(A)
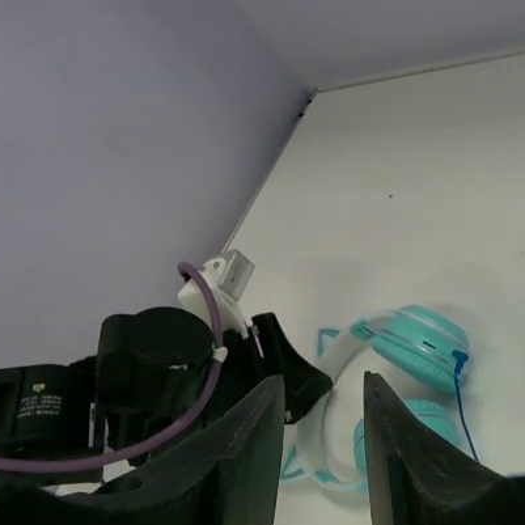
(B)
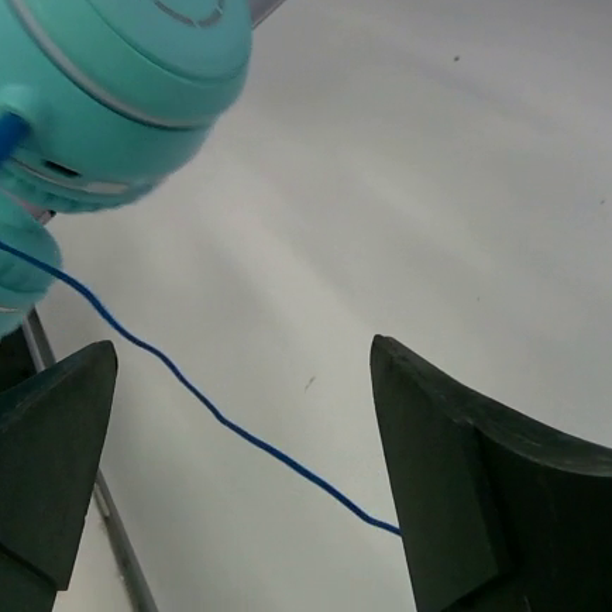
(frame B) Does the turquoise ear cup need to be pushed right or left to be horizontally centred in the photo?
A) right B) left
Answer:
A
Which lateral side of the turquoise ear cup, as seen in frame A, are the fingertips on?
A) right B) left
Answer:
B
